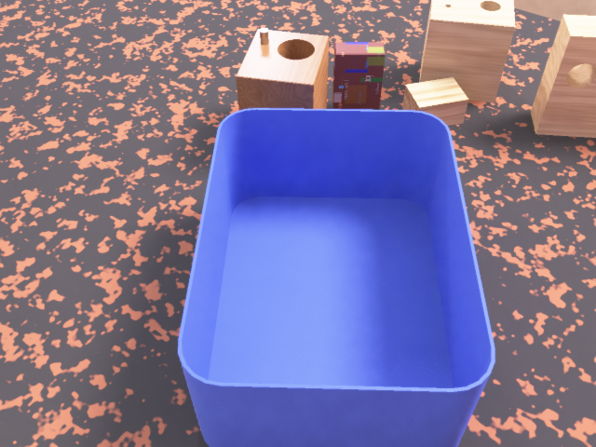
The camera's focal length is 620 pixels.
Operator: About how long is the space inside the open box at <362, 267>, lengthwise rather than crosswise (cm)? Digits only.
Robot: 19
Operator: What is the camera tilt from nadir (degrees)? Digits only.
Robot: 42
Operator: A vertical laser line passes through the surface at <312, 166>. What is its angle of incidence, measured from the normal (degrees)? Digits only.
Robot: 90
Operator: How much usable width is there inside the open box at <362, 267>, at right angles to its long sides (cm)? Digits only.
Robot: 14
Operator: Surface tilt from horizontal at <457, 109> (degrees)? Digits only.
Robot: 90
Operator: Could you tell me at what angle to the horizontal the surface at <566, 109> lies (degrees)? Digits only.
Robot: 90
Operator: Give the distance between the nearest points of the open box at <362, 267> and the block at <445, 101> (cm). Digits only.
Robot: 8
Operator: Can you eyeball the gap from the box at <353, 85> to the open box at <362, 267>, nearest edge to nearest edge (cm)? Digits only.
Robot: 10
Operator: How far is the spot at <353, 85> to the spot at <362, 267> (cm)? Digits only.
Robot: 17
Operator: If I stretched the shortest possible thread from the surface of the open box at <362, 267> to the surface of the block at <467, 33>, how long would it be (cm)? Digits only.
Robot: 13
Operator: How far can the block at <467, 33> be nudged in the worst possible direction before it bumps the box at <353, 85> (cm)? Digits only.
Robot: 4
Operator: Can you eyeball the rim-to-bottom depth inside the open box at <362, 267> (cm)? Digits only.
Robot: 8
